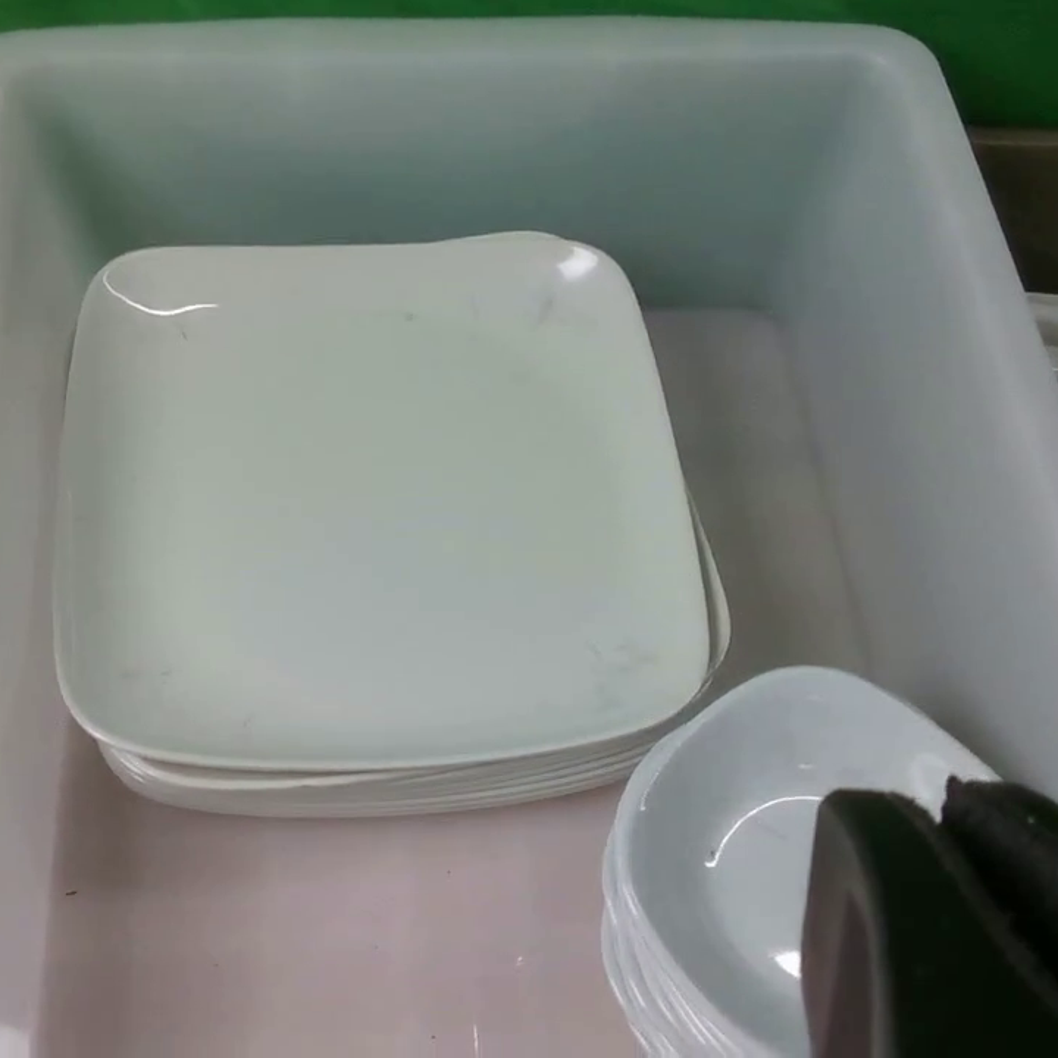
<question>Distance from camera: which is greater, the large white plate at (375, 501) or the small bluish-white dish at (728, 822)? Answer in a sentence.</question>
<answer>Ranking the large white plate at (375, 501) and the small bluish-white dish at (728, 822) by depth, the farther comes out as the large white plate.</answer>
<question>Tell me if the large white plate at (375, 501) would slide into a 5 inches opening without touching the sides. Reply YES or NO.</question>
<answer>NO</answer>
